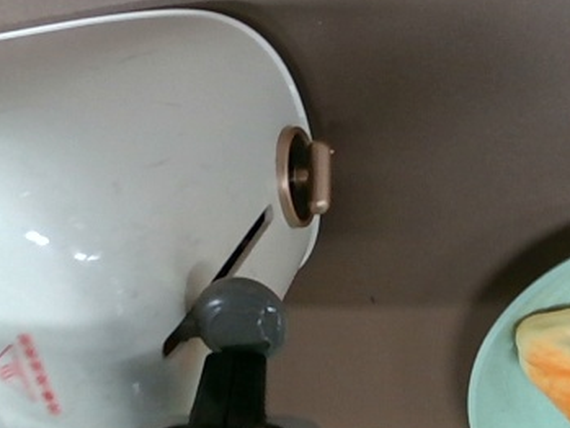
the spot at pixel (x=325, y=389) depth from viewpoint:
35 cm.
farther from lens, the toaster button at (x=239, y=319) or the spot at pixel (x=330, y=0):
The spot at pixel (x=330, y=0).
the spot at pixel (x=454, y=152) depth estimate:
27 cm.
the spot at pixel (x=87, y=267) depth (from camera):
14 cm.
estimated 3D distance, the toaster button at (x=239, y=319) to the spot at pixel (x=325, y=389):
20 cm.
